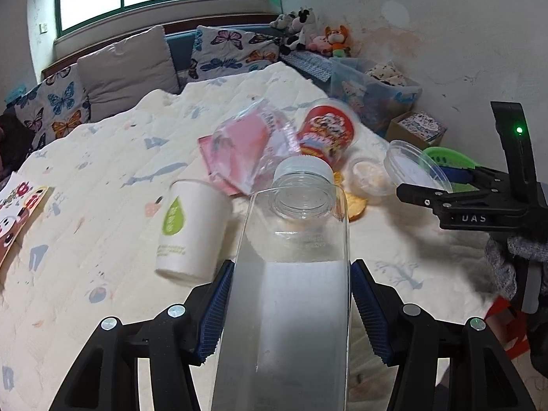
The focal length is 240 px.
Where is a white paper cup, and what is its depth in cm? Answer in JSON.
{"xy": [197, 211], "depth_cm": 19.3}
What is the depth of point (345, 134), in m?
0.308
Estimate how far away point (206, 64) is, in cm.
127.1
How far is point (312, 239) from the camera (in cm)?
12.1
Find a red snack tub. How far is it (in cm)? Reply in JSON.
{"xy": [326, 133], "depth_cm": 29.2}
